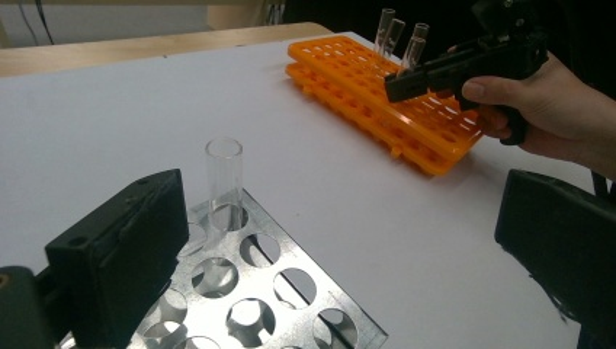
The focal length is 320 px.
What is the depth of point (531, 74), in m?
0.272
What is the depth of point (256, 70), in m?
0.430
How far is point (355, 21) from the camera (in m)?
1.324
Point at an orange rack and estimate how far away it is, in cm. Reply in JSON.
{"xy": [429, 133], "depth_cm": 31.7}
